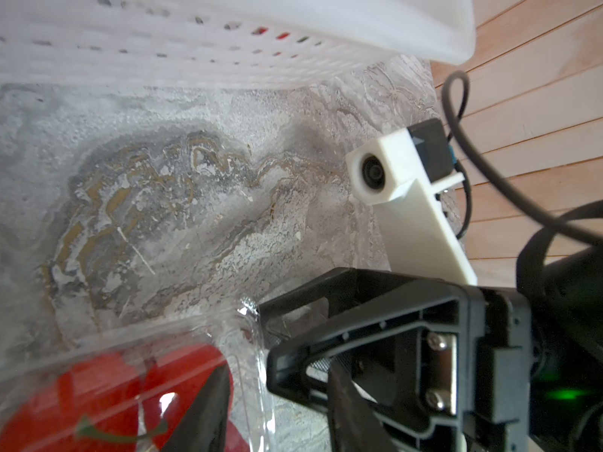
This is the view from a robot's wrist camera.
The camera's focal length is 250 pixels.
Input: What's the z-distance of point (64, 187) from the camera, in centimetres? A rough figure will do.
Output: That's 10 cm.
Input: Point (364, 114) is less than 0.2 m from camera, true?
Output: no
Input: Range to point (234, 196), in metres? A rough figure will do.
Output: It's 0.15 m away.
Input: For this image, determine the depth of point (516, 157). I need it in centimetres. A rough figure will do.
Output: Its depth is about 47 cm.
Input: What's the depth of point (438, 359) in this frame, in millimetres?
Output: That's 104 mm.
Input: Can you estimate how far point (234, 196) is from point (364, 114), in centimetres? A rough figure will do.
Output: It's about 18 cm.
